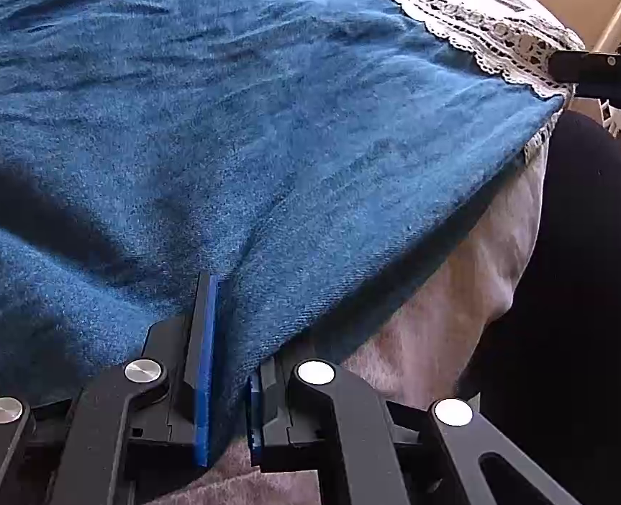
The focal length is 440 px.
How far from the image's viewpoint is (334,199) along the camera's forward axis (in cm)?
14.0

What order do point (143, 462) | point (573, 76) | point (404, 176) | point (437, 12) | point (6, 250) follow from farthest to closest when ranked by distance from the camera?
1. point (437, 12)
2. point (573, 76)
3. point (404, 176)
4. point (6, 250)
5. point (143, 462)

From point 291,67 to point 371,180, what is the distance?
6.4 centimetres

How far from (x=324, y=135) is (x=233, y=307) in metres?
0.08

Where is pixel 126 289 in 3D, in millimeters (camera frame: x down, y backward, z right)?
(12, -117, -51)

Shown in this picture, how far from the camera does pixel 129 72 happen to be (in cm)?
14.7

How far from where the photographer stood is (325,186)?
0.14 meters

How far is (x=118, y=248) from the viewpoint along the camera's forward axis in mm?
119

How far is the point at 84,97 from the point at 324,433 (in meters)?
0.13

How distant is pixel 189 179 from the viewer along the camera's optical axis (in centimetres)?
13.6

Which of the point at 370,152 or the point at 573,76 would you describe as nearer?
the point at 370,152

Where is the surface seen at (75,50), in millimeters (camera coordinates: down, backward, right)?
(-77, -141, -89)

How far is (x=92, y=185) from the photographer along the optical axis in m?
0.12

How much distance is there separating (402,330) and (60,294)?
5.02 inches

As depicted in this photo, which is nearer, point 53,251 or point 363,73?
point 53,251

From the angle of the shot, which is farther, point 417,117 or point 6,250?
point 417,117

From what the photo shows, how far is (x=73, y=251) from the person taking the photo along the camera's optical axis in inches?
4.56

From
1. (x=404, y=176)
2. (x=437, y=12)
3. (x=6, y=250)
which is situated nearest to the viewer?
(x=6, y=250)

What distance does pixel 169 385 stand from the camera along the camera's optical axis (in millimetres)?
78

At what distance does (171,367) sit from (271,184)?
76 mm

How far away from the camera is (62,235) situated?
0.12 meters

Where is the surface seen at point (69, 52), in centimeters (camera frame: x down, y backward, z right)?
(-7.5, -13.9, -9.1)

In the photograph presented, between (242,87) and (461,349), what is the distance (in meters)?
0.15
